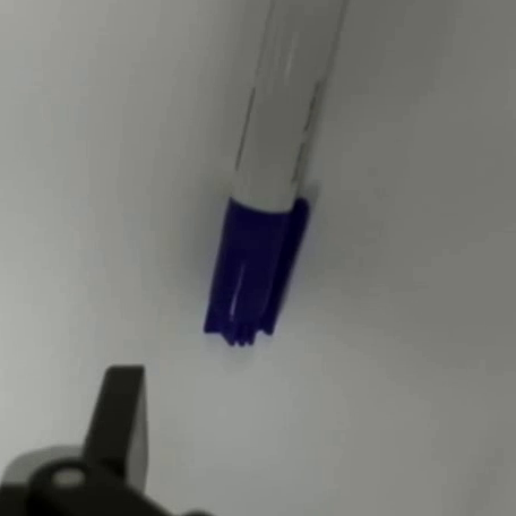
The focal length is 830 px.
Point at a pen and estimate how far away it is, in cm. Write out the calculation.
Location: (283, 113)
Edges: (248, 104), (317, 119)
Size in the image = √((317 - 248)² + (119 - 104)²) = 71 px
True size ≈ 1.7 cm
Depth = focal length × true size / size in the image = 830 × 1.7 / 71 = 19.9 cm
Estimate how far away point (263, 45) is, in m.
0.192
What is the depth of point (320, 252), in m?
0.218
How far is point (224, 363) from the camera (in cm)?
23.4
